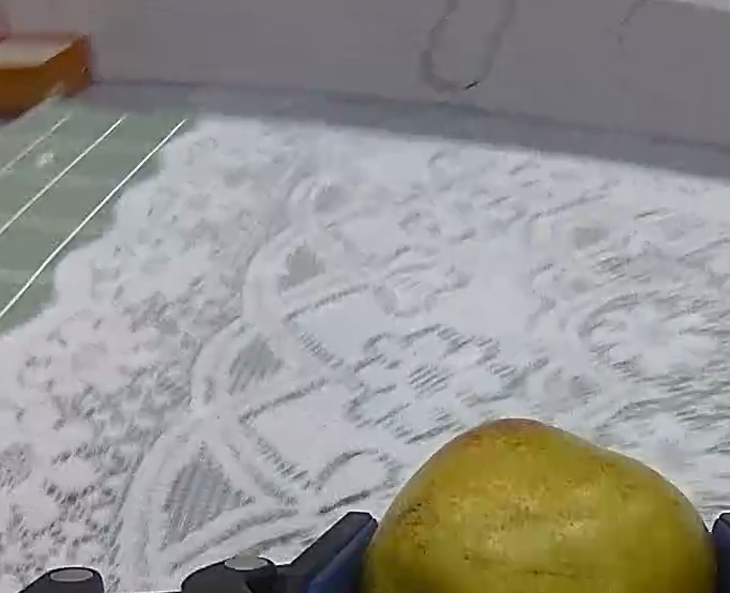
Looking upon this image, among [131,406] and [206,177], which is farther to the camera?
[206,177]

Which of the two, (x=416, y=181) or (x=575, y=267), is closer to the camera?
(x=575, y=267)

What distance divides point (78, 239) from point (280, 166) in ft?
0.422

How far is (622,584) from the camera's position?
108 millimetres

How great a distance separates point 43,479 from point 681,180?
0.393 meters

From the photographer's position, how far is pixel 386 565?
4.86 inches

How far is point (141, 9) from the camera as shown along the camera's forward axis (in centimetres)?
171.1

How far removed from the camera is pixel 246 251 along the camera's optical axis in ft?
1.258

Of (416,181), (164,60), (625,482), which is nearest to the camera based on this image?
(625,482)

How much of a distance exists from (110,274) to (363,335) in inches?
5.11

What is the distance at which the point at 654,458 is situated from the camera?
266 mm

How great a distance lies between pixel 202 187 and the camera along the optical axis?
440 mm

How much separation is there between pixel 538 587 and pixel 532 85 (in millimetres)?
1587

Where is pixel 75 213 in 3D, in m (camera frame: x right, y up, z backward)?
(-0.161, 0.046, -0.419)

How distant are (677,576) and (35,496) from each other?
0.218 metres

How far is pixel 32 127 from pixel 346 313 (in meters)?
0.325

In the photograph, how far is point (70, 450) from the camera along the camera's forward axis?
27.2 cm

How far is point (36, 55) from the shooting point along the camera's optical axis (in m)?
1.685

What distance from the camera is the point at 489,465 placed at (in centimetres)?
12.7

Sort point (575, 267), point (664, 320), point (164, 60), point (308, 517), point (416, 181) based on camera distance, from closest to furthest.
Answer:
1. point (308, 517)
2. point (664, 320)
3. point (575, 267)
4. point (416, 181)
5. point (164, 60)

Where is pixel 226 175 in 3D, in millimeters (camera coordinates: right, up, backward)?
(-82, 69, -455)

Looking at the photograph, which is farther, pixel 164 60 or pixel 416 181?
pixel 164 60

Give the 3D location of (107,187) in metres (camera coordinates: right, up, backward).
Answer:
(-0.151, 0.062, -0.443)
